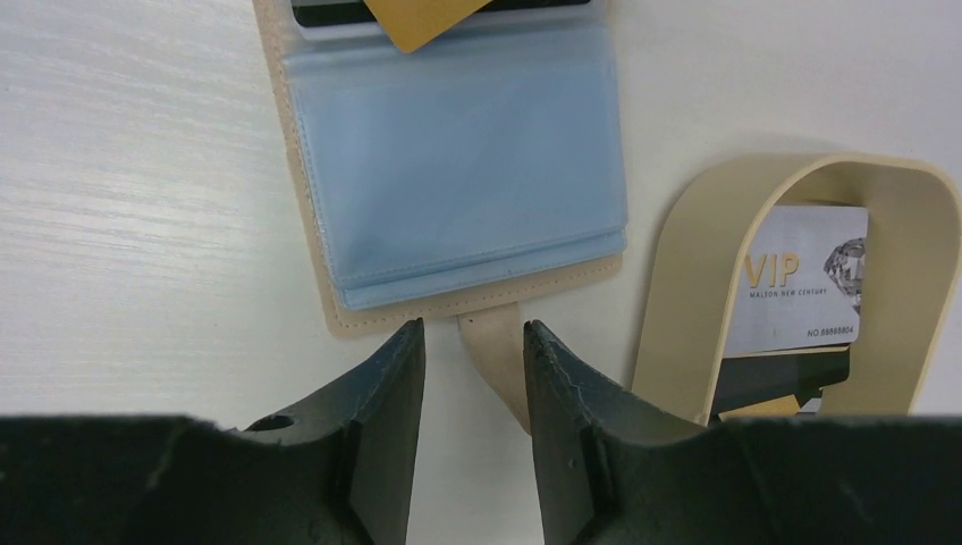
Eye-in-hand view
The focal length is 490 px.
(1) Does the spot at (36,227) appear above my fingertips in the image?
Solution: yes
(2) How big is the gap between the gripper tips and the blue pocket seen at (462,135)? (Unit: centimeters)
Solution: 5.7 centimeters
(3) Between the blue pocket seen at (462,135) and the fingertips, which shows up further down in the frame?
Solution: the fingertips
